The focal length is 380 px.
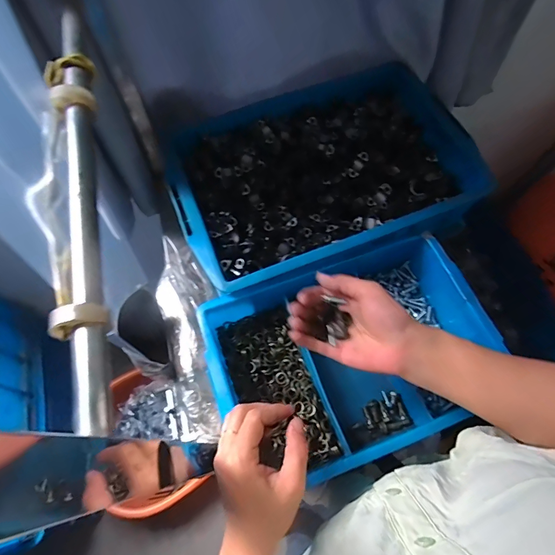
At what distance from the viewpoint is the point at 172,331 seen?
0.567 meters

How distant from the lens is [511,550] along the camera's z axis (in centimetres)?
19.9

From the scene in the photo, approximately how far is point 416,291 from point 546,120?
85.1 cm

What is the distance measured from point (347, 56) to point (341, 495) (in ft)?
2.106

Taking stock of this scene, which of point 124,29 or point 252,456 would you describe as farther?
point 124,29

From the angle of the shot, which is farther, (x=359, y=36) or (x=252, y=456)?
(x=359, y=36)

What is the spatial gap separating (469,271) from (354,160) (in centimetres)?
97.4

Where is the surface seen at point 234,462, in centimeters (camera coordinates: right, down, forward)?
(-3.6, 15.5, 31.9)

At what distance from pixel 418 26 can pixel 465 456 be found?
0.573 metres

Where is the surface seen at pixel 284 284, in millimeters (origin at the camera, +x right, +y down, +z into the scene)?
(10, 9, 507)

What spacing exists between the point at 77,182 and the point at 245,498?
276 millimetres

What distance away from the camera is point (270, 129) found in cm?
60.4

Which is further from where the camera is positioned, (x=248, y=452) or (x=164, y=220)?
(x=164, y=220)

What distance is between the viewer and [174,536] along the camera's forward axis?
1286 mm

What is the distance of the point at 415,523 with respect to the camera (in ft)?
0.913

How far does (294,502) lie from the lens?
1.050 feet

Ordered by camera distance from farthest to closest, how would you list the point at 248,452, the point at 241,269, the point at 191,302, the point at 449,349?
the point at 191,302 → the point at 241,269 → the point at 449,349 → the point at 248,452

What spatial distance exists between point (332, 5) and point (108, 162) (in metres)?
0.406

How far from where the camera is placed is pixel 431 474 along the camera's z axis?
13.70 inches

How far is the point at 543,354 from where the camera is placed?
1.268 m

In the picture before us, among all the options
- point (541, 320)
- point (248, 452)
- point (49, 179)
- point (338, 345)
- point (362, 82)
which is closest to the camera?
point (49, 179)

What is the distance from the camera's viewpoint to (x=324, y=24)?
0.586 metres

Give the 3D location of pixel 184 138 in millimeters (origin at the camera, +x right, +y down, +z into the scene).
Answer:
(-138, -204, 561)
